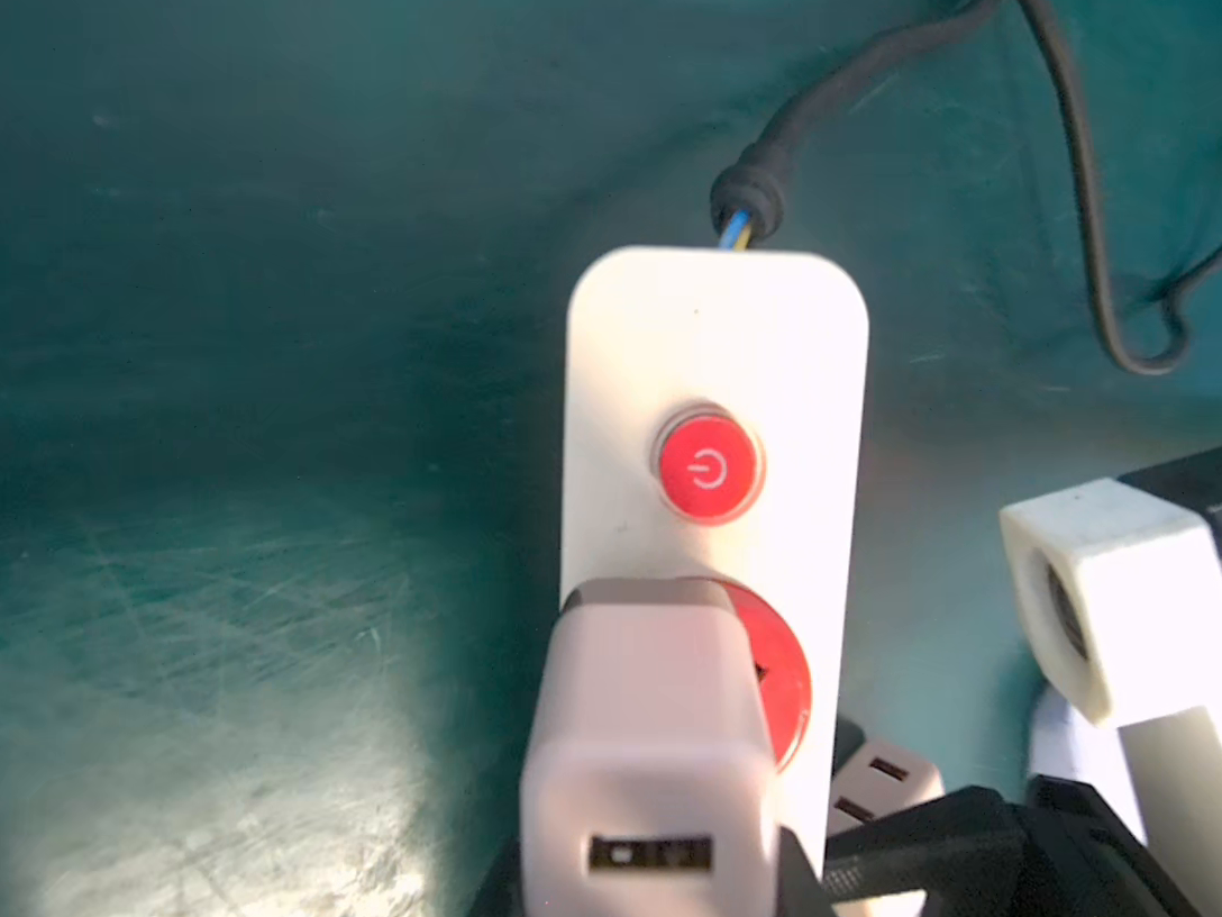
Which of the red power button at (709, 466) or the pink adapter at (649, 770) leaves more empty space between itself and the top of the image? the pink adapter
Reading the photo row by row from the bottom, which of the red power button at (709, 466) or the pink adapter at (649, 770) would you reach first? the pink adapter
